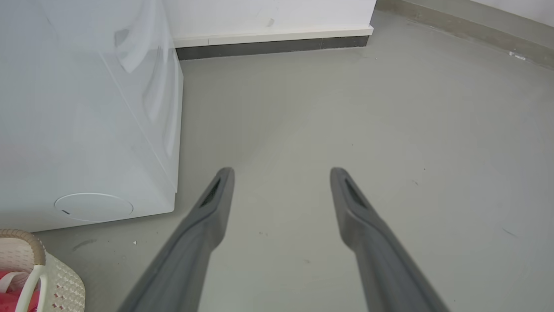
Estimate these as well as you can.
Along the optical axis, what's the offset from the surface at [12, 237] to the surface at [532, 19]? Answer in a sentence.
The distance from the camera to the surface at [532, 19] exceeds that to the surface at [12, 237] by 777 millimetres.

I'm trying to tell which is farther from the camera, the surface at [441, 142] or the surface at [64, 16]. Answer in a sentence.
In terms of distance to the camera, between the surface at [441, 142] and the surface at [64, 16] the larger belongs to the surface at [441, 142].

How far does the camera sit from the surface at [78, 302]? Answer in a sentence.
The surface at [78, 302] lies at roughly 362 millimetres from the camera.

